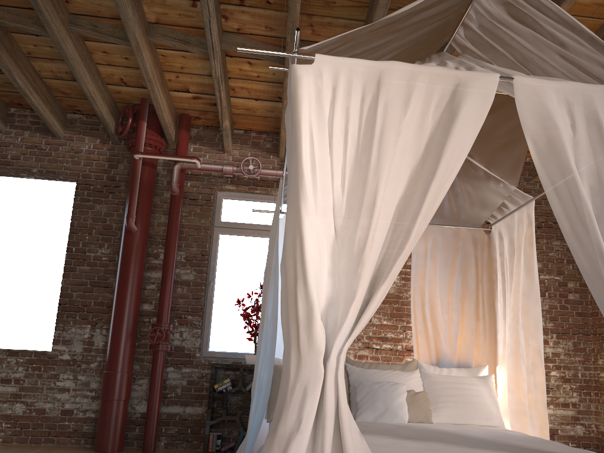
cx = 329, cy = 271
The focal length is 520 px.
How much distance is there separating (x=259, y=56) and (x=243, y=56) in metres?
0.26

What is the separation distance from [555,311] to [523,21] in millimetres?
4008

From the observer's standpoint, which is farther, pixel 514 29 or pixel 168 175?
pixel 168 175

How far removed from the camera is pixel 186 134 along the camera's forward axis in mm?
5395

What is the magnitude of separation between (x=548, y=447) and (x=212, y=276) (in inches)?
146

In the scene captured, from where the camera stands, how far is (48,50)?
4.49m

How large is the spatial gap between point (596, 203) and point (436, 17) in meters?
1.17

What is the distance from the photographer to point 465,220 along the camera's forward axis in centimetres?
437

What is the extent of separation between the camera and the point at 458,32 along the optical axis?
2836 millimetres

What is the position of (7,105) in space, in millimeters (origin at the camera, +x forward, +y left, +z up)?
(5411, 3341, 1729)

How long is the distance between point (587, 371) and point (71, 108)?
6.19 m

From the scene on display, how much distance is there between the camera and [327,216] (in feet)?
6.71

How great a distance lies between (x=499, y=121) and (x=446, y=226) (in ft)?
3.64

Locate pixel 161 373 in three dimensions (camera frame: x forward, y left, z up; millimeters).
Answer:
(4959, 1578, -968)

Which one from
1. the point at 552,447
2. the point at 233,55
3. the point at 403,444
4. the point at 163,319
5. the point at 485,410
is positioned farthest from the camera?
the point at 163,319

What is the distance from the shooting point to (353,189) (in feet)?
6.80

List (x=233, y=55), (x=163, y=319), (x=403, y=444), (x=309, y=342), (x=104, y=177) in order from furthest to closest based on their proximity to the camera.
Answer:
(x=104, y=177) > (x=163, y=319) > (x=233, y=55) > (x=403, y=444) > (x=309, y=342)

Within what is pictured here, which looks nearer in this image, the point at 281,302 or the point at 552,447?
the point at 281,302

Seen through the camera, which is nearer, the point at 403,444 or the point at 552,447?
the point at 403,444

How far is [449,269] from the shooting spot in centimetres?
439

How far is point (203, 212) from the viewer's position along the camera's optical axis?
5507mm

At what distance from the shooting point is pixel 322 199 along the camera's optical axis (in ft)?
6.67

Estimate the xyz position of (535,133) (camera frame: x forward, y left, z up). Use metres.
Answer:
(2.18, -0.87, 0.58)
